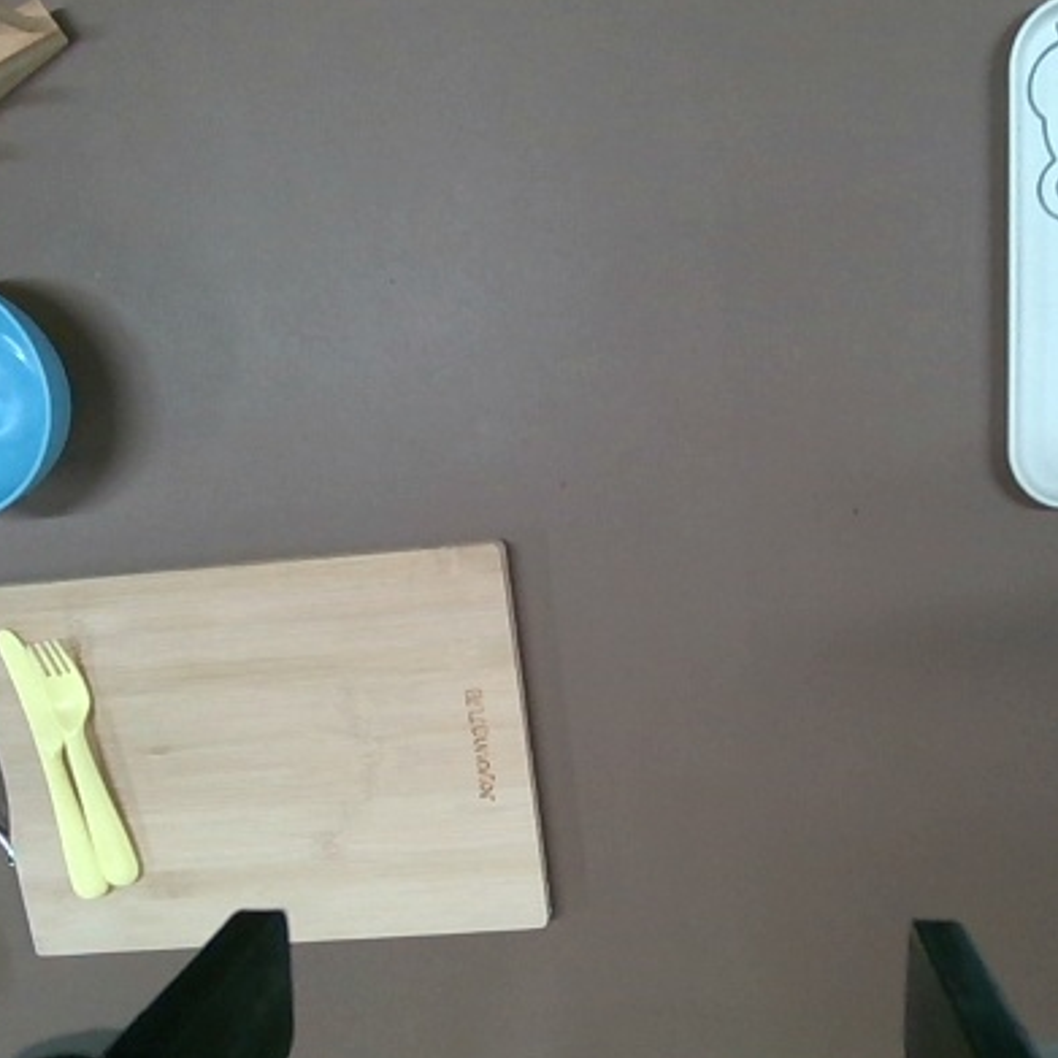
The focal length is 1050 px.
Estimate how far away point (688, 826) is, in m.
0.639
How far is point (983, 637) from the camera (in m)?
0.609
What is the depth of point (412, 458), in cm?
60.2
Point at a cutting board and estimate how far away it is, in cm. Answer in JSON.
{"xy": [312, 745], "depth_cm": 62.4}
